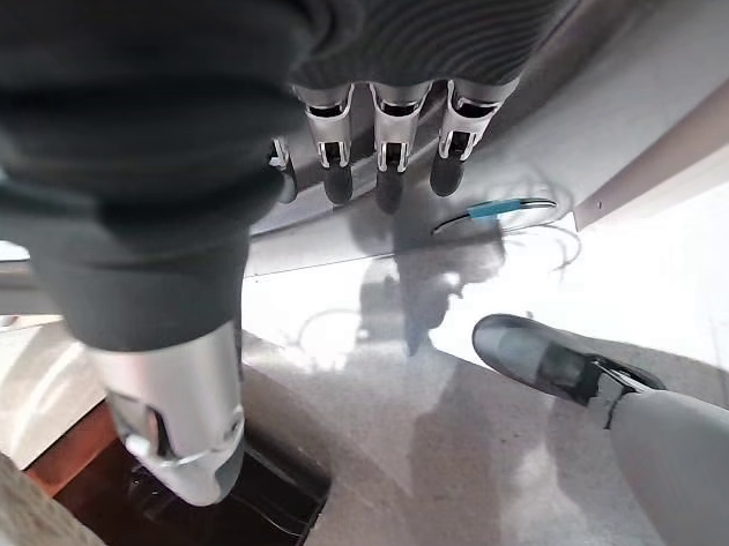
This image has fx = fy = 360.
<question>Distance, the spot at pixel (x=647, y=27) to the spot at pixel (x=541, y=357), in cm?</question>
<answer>Roughly 38.9 centimetres in a straight line.</answer>
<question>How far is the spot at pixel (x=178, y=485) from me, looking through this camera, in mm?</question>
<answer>About 79 millimetres from the camera.</answer>
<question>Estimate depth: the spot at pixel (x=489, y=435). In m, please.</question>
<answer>0.499 metres, roughly.</answer>
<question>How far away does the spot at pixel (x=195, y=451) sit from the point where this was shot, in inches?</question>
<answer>Maybe 3.0 inches.</answer>
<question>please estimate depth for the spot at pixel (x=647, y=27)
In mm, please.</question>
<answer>Around 133 millimetres.</answer>
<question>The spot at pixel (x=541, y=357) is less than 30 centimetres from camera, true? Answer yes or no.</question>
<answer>no</answer>
